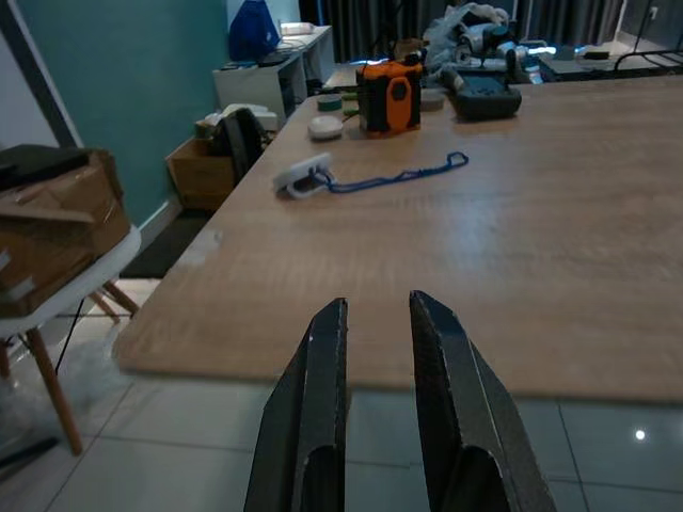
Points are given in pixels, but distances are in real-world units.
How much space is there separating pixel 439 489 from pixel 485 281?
0.281 metres

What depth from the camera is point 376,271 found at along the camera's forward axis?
1.180 feet

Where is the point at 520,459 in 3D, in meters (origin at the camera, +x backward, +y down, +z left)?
(-0.063, 0.030, -0.025)

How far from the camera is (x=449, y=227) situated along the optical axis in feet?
1.362

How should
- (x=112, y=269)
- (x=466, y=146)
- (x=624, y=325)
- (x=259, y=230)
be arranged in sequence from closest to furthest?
1. (x=624, y=325)
2. (x=259, y=230)
3. (x=466, y=146)
4. (x=112, y=269)

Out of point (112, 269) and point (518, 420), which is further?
point (112, 269)

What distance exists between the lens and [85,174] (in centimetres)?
91.6

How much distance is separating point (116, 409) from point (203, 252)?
980 millimetres

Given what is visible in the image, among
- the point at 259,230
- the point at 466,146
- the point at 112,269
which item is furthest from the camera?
the point at 112,269

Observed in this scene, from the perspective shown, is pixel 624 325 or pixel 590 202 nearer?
pixel 624 325

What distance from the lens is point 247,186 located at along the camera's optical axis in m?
0.530

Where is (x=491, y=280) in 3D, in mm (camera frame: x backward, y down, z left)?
(-339, 20, -114)

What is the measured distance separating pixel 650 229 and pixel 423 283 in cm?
22.9

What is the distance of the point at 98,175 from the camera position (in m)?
0.945

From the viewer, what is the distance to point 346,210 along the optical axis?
46.1 cm

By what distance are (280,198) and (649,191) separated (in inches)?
15.70

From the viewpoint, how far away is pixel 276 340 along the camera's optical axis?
0.301 metres

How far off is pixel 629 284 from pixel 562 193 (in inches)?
6.54

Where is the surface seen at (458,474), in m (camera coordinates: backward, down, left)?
(-0.068, 0.034, -0.018)

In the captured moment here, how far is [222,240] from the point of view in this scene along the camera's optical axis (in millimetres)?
423

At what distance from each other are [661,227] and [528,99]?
1.511 feet

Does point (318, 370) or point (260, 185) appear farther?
point (260, 185)

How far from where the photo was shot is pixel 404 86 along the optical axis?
626mm
